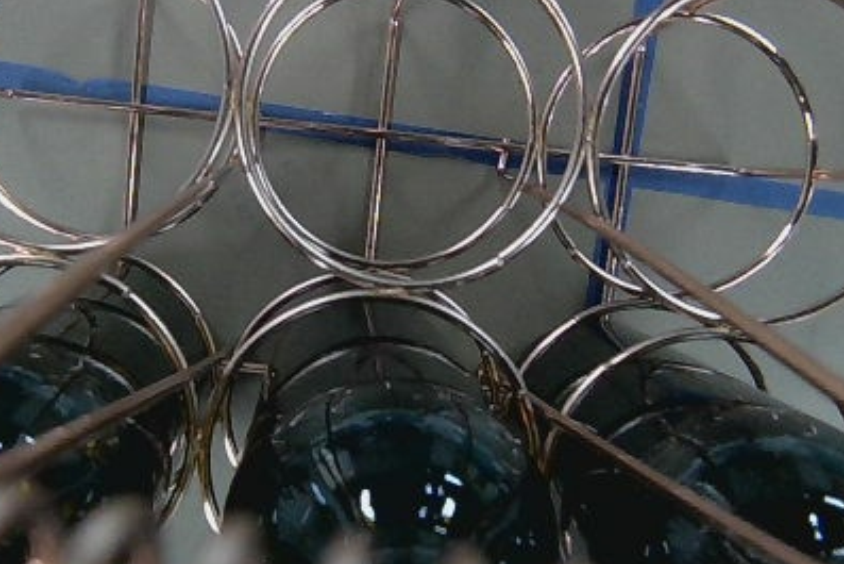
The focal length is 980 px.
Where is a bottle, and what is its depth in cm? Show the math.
Position in the image: (377, 437)
Edges: (241, 514), (516, 419)
Size in the image = sqrt((516 - 241)**2 + (514 - 419)**2) = 291 px
Physical size ~ 6.1 cm
Distance from the camera = focal length * physical size / size in the image = 980 * 6.1 / 291 = 20.5 cm
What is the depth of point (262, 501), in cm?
20.1
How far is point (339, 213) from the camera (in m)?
0.35
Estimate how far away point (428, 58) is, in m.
0.35
